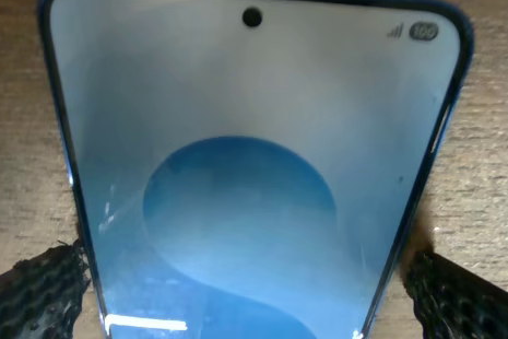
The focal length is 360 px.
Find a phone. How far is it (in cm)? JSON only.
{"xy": [257, 96], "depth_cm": 6.3}
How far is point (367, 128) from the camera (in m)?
0.065
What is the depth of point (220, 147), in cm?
6.9
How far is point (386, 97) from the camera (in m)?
0.062
